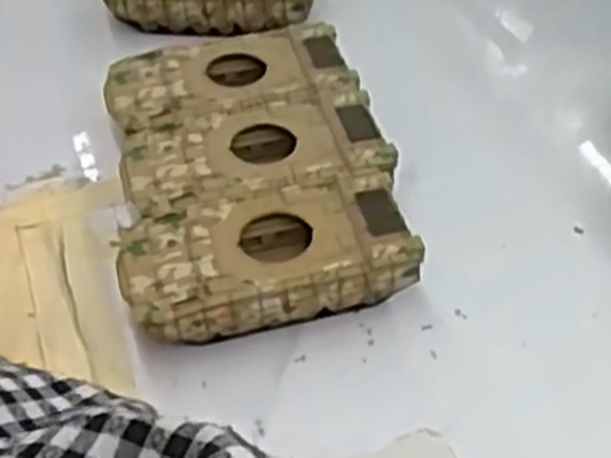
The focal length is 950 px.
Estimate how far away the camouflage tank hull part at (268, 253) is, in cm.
32.9
